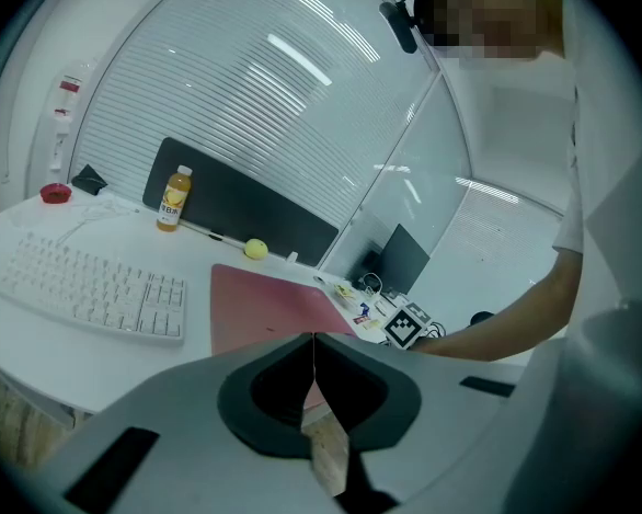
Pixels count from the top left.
The camera is separated from the drink bottle near (x=173, y=201) by thirty-five centimetres.
Point (x=204, y=242) sits forty-seven centimetres from the camera.
Between point (x=352, y=343) and point (x=313, y=210), the one lying at greater depth is point (x=313, y=210).
The camera is separated from point (x=451, y=265) by one hundred forty-seven centimetres.
From the viewpoint, point (x=405, y=286) is farther than point (x=243, y=330) by approximately ninety-one centimetres.
The distance between the camera and point (x=348, y=262) comes out to one hundred two centimetres.
Point (x=348, y=262) lies at a distance from the drink bottle near (x=173, y=201) of about ninety-one centimetres.
